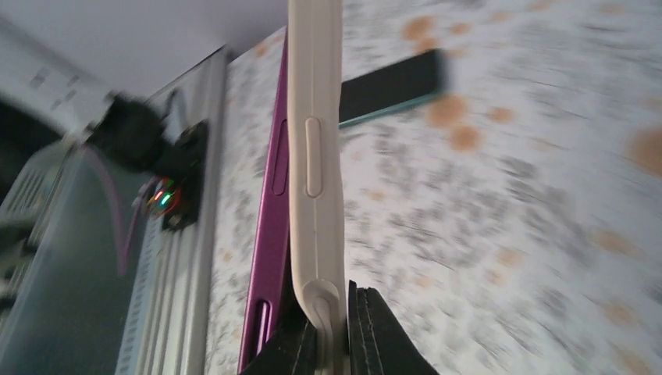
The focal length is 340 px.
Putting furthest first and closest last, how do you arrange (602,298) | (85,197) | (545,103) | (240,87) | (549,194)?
(85,197) → (240,87) → (545,103) → (549,194) → (602,298)

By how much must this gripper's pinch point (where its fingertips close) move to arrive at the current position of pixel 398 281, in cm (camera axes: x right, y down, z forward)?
(5.5, 4.4, 19.1)

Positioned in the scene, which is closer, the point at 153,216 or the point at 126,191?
the point at 153,216

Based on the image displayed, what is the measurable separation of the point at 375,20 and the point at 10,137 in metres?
1.167

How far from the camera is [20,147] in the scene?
103.0cm

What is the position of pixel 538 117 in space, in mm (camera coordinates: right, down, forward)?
(178, -63, 287)

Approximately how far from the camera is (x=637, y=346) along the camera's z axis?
19.6 centimetres

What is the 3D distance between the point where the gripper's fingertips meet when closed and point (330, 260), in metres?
0.029

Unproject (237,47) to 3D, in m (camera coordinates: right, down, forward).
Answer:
(-0.198, -0.299, 0.698)

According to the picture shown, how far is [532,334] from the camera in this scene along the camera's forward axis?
223 millimetres

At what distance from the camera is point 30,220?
0.811 m

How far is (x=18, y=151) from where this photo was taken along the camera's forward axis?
3.388ft

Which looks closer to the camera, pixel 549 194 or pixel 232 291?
pixel 549 194

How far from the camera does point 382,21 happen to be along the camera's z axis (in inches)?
18.09

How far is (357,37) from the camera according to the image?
47.0 centimetres

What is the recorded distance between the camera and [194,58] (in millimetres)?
710

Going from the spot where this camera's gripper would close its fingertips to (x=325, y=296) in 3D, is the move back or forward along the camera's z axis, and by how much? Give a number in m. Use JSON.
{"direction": "back", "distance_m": 0.022}

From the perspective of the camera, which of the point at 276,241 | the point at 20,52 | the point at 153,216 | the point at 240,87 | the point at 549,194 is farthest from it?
the point at 240,87

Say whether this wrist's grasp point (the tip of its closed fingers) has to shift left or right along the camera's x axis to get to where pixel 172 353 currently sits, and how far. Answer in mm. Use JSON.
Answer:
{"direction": "left", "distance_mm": 186}

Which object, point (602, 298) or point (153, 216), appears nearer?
point (602, 298)

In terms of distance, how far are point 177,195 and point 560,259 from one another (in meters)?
0.473

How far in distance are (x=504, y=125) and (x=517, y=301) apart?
15.4 centimetres

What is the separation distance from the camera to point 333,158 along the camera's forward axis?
0.250 ft

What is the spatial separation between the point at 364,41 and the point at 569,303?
38.4 cm

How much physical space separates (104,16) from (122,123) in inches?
14.00

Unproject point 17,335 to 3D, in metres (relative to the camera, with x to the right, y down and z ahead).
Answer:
(-0.552, 0.254, 0.584)

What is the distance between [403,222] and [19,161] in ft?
4.263
